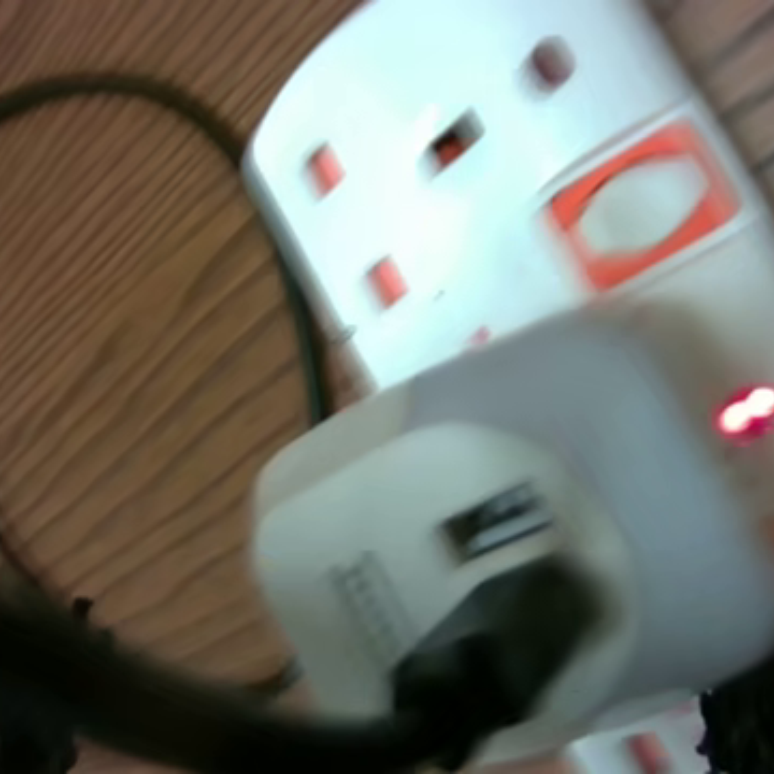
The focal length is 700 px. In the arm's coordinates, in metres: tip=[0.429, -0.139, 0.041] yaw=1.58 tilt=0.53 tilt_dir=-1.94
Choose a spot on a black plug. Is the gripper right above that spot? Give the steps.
Black plug: pixel (491, 633)
Spot straight below the gripper: (407, 639)
Offset right in the picture ≈ 0.022 m
Offset up in the picture ≈ 0.022 m
Picture right, in the arm's axes = (cos(yaw), sin(yaw)) = (cos(1.58), sin(1.58)) = (-0.009, 1.000)
Picture up, in the arm's axes = (-sin(yaw), cos(yaw)) = (-1.000, -0.009)
Move = offset right * picture right + offset up * picture up = 0.022 * (-0.009, 1.000) + 0.022 * (-1.000, -0.009) = (-0.022, 0.022) m
New position = tip + move = (0.429, -0.139) + (-0.022, 0.022) = (0.407, -0.117) m
Distance to move = sqrt((-0.022)^2 + 0.022^2) = 0.031 m
Lined up (within 0.02 m)? 0.031 >= 0.02, so no
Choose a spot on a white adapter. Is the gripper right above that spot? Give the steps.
White adapter: pixel (523, 517)
Spot straight below the gripper: (407, 639)
Offset right in the picture ≈ 0.018 m
Offset up in the picture ≈ 0.026 m
Picture right, in the arm's axes = (cos(yaw), sin(yaw)) = (cos(1.58), sin(1.58)) = (-0.009, 1.000)
Picture up, in the arm's axes = (-sin(yaw), cos(yaw)) = (-1.000, -0.009)
Move = offset right * picture right + offset up * picture up = 0.018 * (-0.009, 1.000) + 0.026 * (-1.000, -0.009) = (-0.026, 0.018) m
New position = tip + move = (0.429, -0.139) + (-0.026, 0.018) = (0.403, -0.121) m
Distance to move = sqrt((-0.026)^2 + 0.018^2) = 0.032 m
Lined up (within 0.02 m)? 0.032 >= 0.02, so no
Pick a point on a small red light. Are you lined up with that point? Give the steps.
Small red light: pixel (749, 405)
Spot straight below the gripper: (407, 639)
Offset right in the picture ≈ 0.037 m
Offset up in the picture ≈ 0.032 m
Picture right, in the arm's axes = (cos(yaw), sin(yaw)) = (cos(1.58), sin(1.58)) = (-0.009, 1.000)
Picture up, in the arm's axes = (-sin(yaw), cos(yaw)) = (-1.000, -0.009)
Move = offset right * picture right + offset up * picture up = 0.037 * (-0.009, 1.000) + 0.032 * (-1.000, -0.009) = (-0.032, 0.037) m
New position = tip + move = (0.429, -0.139) + (-0.032, 0.037) = (0.397, -0.102) m
Distance to move = sqrt((-0.032)^2 + 0.037^2) = 0.049 m
Lined up (within 0.02 m)? 0.049 >= 0.02, so no
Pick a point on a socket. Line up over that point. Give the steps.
Socket: pixel (459, 130)
Spot straight below the gripper: (407, 639)
Offset right in the picture ≈ -0.005 m (as if seen from straight overhead; perspective puts the point's pixel right of the landing spot)
Offset up in the picture ≈ 0.068 m
Picture right, in the arm's axes = (cos(yaw), sin(yaw)) = (cos(1.58), sin(1.58)) = (-0.009, 1.000)
Picture up, in the arm's axes = (-sin(yaw), cos(yaw)) = (-1.000, -0.009)
Move = offset right * picture right + offset up * picture up = -0.005 * (-0.009, 1.000) + 0.068 * (-1.000, -0.009) = (-0.068, -0.006) m
New position = tip + move = (0.429, -0.139) + (-0.068, -0.006) = (0.361, -0.145) m
Distance to move = sqrt((-0.068)^2 + (-0.006)^2) = 0.068 m
Lined up to begin with (within 0.02 m)? 0.068 >= 0.02, so no
